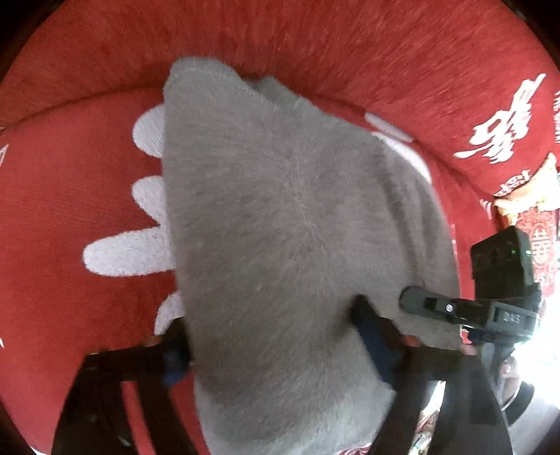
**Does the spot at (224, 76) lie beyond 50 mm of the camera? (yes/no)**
Yes.

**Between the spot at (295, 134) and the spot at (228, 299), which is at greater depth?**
The spot at (295, 134).

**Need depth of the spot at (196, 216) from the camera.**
102 mm.

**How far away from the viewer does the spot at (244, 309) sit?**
97 mm.

